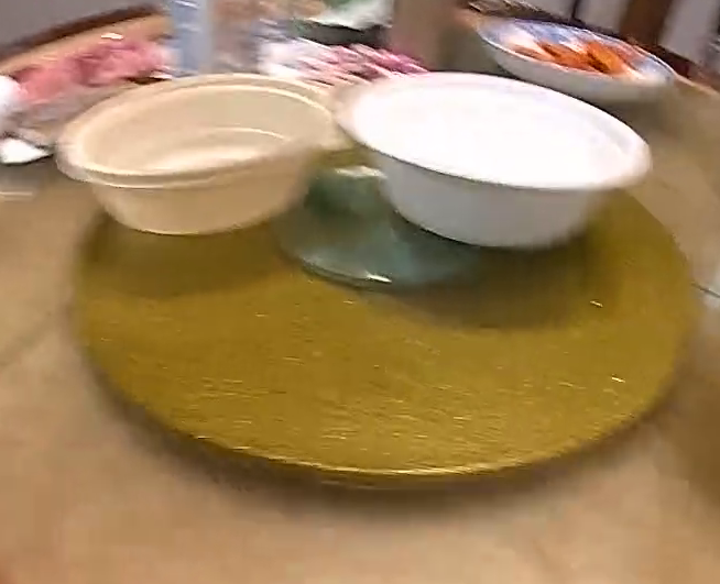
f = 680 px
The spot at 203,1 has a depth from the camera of 41.6 centimeters.
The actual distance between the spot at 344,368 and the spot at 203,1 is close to 28.5 centimeters.
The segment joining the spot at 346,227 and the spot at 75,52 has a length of 34.0 centimeters.
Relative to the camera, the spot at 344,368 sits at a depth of 27.7 centimeters.
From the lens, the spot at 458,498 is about 25.1 centimeters away.
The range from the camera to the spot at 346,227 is 35.4 centimeters.
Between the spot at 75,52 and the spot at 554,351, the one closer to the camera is the spot at 554,351.
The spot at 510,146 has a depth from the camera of 38.4 centimeters.
